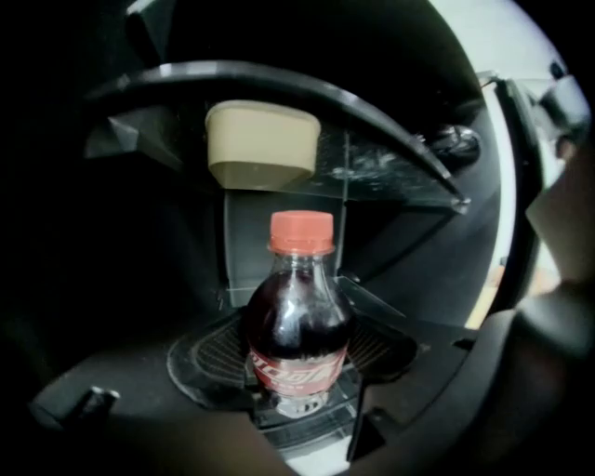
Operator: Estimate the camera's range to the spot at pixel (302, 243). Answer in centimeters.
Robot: Depth: 6.7 cm.
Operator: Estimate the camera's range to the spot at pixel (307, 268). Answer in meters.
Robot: It's 0.075 m away.
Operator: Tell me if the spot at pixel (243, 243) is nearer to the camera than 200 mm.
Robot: No
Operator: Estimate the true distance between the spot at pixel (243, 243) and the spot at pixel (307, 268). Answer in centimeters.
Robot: Straight line: 34.4 cm.
